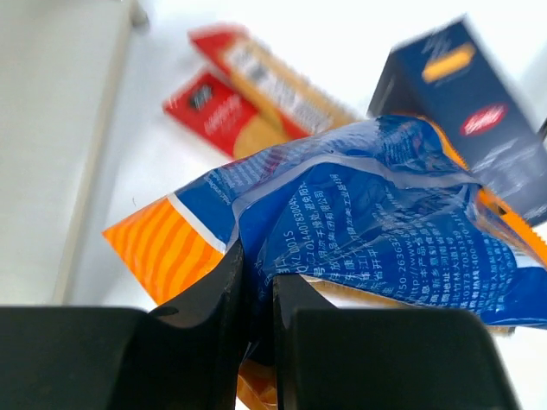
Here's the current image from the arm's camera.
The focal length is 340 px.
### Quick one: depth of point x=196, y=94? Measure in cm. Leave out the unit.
44.9

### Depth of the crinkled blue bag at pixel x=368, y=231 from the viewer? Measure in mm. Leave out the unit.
131

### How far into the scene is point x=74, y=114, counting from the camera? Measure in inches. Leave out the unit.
16.6

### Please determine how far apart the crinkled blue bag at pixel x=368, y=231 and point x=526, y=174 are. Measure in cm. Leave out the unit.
23.3

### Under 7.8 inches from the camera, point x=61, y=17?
nope

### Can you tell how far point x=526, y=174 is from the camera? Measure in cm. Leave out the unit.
28.1

